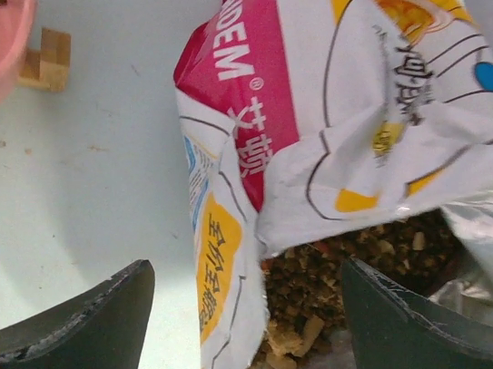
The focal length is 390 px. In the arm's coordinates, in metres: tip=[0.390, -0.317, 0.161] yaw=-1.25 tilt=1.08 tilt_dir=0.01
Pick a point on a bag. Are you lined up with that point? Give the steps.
Bag: pixel (335, 118)
Going straight down, the gripper lands at: (142, 268)
Error right in the image ≈ 0.060 m
Error up in the image ≈ 0.075 m
Image right, in the arm's axes = (cos(yaw), sin(yaw)) = (cos(-1.25), sin(-1.25)) = (0.315, -0.949)
Image up, in the arm's axes = (-sin(yaw), cos(yaw)) = (0.949, 0.315)
Move = error right × image right + error up × image up = 0.060 × (0.315, -0.949) + 0.075 × (0.949, 0.315) = (0.090, -0.033) m
New position = tip + move = (0.390, -0.317) + (0.090, -0.033) = (0.480, -0.350) m
Length of the move = √(0.090² + (-0.033)²) = 0.096 m
Lined up (within 0.02 m)? 0.096 ≥ 0.02, so no
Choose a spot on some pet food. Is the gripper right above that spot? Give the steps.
Pet food: pixel (317, 290)
Going straight down, the gripper lands at: (142, 268)
Error right in the image ≈ 0.089 m
Error up in the image ≈ -0.015 m
Image right, in the arm's axes = (cos(yaw), sin(yaw)) = (cos(-1.25), sin(-1.25)) = (0.315, -0.949)
Image up, in the arm's axes = (-sin(yaw), cos(yaw)) = (0.949, 0.315)
Move = error right × image right + error up × image up = 0.089 × (0.315, -0.949) + (-0.015) × (0.949, 0.315) = (0.014, -0.089) m
New position = tip + move = (0.390, -0.317) + (0.014, -0.089) = (0.404, -0.406) m
Length of the move = √(0.014² + (-0.089)²) = 0.090 m
Lined up (within 0.02 m)? 0.090 ≥ 0.02, so no
